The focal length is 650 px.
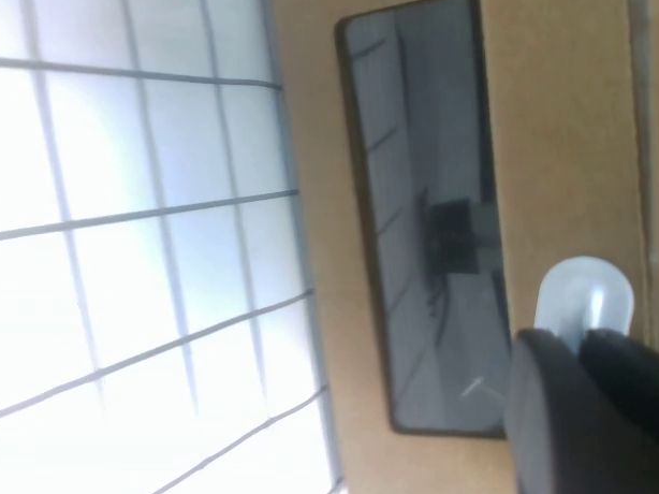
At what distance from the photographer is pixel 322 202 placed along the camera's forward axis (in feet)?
0.946

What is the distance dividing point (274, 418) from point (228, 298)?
0.197 feet

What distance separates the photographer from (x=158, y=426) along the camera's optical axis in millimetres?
230

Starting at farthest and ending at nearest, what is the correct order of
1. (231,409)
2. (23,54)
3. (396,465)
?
(396,465) > (231,409) > (23,54)

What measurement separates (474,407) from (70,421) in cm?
16.1

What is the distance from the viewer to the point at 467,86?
0.257 metres

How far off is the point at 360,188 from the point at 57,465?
6.21 inches

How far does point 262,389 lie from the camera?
0.913 ft

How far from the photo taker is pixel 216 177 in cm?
26.4

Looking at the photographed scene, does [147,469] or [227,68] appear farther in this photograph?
[227,68]

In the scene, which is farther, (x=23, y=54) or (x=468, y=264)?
(x=468, y=264)

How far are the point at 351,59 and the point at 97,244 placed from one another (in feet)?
0.427

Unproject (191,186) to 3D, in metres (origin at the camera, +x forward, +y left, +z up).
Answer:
(0.252, 0.054, 0.024)

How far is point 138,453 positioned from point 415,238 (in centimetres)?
13.8

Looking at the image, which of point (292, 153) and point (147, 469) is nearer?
point (147, 469)

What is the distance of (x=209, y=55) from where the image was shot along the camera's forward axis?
266 millimetres

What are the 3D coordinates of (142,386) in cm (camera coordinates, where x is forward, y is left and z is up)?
(22.5, 6.5, -4.9)

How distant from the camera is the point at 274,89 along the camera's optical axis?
0.986ft

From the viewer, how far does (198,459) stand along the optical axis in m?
0.245

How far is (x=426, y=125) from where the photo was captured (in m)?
0.267

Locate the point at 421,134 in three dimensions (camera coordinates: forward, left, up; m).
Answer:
(0.268, -0.038, 0.046)

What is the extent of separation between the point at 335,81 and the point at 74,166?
0.117 metres

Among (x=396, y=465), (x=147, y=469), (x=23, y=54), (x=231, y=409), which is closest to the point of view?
(x=23, y=54)
